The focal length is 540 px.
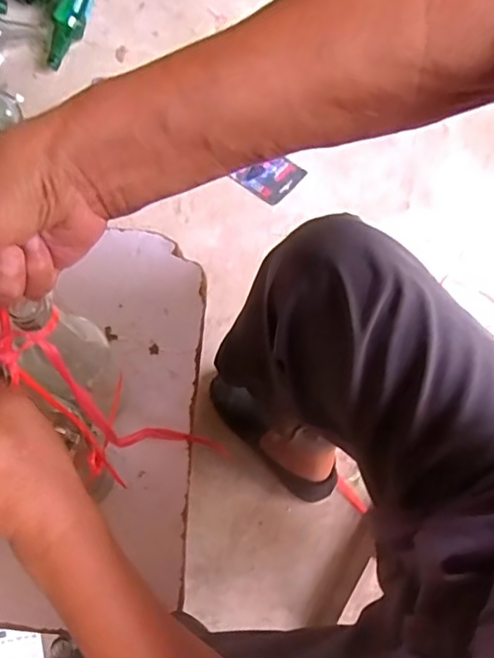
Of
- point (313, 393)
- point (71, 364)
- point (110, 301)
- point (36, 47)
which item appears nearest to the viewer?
point (71, 364)

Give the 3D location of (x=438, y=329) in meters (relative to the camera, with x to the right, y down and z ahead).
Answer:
(0.144, 0.007, 0.450)

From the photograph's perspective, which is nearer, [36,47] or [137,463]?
[137,463]

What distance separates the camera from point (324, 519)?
0.82 metres

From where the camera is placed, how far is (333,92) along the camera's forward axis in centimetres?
28.9

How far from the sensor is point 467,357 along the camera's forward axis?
0.45 metres

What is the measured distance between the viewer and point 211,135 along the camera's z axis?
0.968 ft

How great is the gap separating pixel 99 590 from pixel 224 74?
0.862 ft

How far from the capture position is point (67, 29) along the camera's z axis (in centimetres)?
115.6

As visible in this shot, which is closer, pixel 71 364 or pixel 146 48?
pixel 71 364

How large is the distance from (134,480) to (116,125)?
368 mm

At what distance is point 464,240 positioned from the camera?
1010 mm

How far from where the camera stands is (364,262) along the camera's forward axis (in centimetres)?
45.4

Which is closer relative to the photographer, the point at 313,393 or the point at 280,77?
the point at 280,77

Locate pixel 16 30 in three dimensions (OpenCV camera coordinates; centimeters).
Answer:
(-45.2, -55.6, 114.2)

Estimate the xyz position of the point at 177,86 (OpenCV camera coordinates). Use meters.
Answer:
(-0.035, -0.109, 0.282)

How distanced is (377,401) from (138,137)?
0.938 feet

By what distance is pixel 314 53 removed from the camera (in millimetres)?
280

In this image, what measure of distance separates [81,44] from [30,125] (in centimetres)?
101.6

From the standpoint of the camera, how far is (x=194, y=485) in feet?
2.61

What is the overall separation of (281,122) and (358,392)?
0.24 metres

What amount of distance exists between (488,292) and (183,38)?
78.1 centimetres

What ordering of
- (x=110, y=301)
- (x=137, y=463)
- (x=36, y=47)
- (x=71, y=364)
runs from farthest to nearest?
(x=36, y=47) > (x=110, y=301) > (x=137, y=463) > (x=71, y=364)
